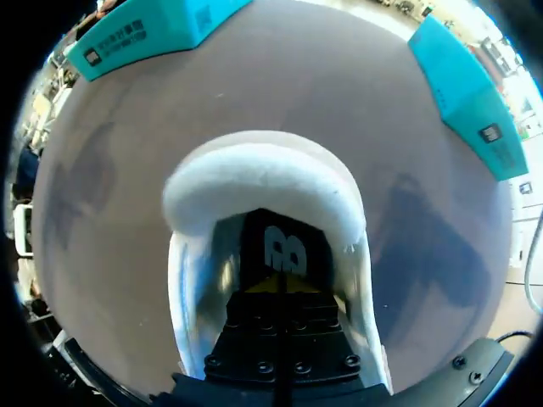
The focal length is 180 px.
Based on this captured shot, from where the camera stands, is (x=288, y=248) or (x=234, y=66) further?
(x=234, y=66)

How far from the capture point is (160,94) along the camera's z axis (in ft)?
0.473

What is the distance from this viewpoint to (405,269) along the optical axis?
0.149 meters

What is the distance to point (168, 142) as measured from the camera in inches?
5.51

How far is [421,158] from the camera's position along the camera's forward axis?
167 millimetres

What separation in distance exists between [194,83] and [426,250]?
33.0 centimetres

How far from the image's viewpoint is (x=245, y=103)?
15.1cm

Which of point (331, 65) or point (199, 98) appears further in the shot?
point (331, 65)

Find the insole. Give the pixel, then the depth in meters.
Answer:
[280,246], 0.107 meters

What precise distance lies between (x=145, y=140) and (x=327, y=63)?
237 mm

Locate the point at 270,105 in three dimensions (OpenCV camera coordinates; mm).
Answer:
(-13, -100, 153)

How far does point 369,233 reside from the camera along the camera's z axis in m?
0.149

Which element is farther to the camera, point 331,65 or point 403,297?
point 331,65

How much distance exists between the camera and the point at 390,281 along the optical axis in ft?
0.481

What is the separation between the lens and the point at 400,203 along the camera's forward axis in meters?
0.156

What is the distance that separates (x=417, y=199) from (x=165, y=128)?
28.1 centimetres

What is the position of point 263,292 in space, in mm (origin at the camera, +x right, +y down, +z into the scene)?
(-10, 40, 79)

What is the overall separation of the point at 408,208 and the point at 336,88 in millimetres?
155
